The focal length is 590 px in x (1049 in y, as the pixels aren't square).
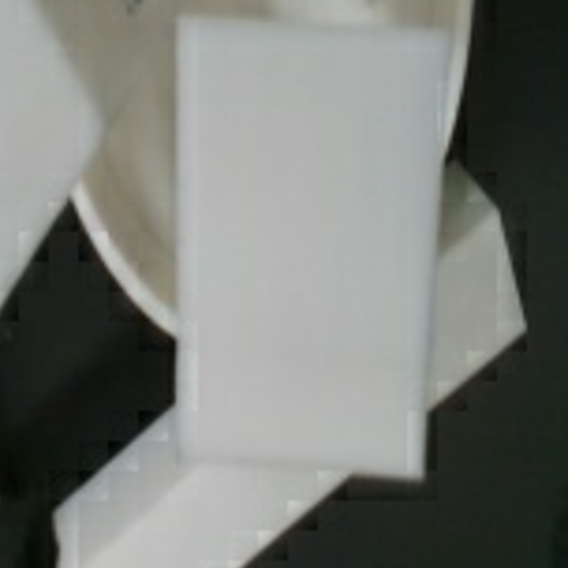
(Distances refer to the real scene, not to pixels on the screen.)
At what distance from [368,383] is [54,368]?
125 mm

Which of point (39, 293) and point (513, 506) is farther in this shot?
point (513, 506)

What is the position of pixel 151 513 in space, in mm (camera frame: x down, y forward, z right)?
(34, 154, -34)

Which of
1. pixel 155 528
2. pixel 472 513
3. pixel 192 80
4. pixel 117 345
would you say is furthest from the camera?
pixel 472 513

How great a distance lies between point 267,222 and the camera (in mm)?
77

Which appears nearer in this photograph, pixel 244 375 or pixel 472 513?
pixel 244 375

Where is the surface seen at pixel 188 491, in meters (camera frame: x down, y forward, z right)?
(0.030, 0.154, -0.025)

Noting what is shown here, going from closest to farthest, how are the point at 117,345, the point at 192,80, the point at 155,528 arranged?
the point at 192,80, the point at 155,528, the point at 117,345

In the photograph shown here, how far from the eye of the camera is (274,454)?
8.3 cm

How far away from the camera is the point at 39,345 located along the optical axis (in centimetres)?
17.5

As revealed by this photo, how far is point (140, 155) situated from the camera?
0.505 ft

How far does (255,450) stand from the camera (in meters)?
0.083

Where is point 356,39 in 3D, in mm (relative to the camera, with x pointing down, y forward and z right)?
(-17, 74, 9)

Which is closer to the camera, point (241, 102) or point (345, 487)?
point (241, 102)

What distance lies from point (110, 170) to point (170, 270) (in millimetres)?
21

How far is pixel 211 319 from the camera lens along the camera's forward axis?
0.259 feet

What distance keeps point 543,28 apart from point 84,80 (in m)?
0.140

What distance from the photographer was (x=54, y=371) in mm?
177

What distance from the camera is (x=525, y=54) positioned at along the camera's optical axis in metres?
0.170

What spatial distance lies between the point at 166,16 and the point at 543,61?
0.120m

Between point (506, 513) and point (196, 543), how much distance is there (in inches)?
4.10

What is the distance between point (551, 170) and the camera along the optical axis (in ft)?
0.581

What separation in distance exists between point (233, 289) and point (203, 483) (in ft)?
0.269
